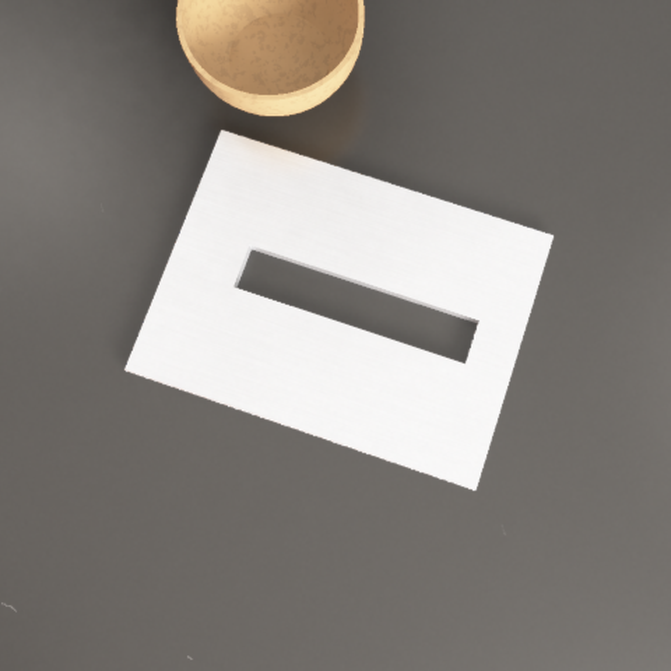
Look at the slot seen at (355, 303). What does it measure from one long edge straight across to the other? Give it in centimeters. 2.8
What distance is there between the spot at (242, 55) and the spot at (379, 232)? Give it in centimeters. 14.7
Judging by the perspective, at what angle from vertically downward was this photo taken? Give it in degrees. 12
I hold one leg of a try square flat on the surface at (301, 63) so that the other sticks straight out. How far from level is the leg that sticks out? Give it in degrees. 90
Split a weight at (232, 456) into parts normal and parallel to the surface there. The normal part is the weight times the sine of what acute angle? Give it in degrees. 90
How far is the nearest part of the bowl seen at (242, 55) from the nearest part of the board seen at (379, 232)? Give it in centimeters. 1.6
